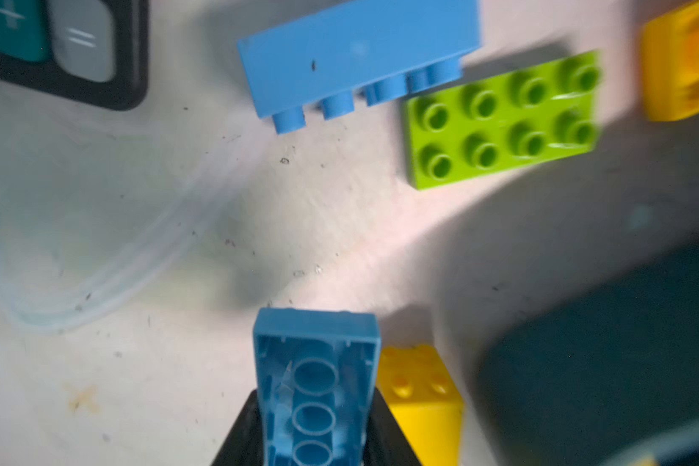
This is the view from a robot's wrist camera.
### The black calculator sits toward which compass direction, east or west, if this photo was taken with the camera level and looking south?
east

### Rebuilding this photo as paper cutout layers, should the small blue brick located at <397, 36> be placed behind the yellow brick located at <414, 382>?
no

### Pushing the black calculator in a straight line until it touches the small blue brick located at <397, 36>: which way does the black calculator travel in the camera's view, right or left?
right

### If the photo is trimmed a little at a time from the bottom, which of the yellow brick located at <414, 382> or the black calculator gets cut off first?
the yellow brick

